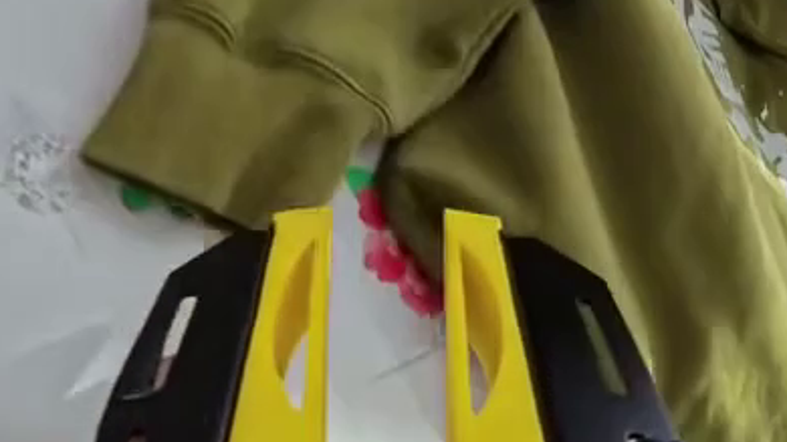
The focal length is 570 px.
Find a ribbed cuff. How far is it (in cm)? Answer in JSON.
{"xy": [206, 128], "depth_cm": 19.0}
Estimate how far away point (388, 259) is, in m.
0.236
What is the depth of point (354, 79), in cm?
21.6
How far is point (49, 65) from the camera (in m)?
0.181
